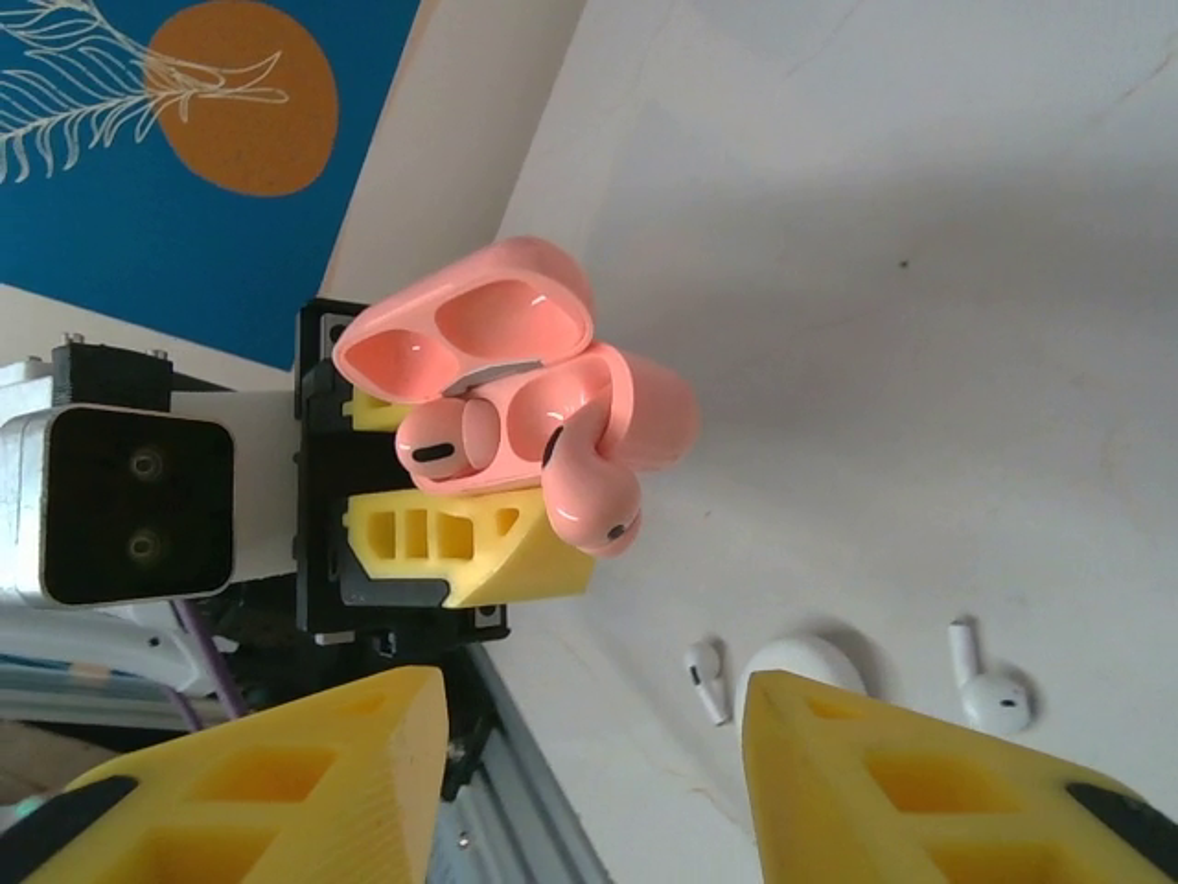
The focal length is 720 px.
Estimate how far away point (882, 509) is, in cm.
24.8
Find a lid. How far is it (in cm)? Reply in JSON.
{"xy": [505, 312], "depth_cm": 11.9}
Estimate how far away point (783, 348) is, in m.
0.31
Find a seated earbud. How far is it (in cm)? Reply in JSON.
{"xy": [448, 441], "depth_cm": 13.5}
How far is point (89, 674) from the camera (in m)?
0.61
